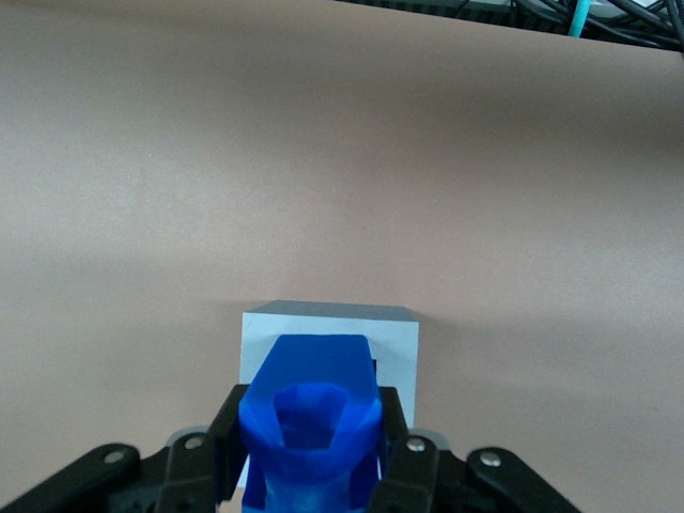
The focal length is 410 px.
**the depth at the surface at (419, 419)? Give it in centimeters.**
28.5 cm

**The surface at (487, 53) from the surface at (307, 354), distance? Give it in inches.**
9.7 in

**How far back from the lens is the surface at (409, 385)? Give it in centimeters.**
21.1 cm

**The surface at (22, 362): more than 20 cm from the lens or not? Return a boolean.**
true

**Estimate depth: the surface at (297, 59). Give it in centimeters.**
29.1 cm

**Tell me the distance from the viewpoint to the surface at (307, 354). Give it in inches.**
6.8 in

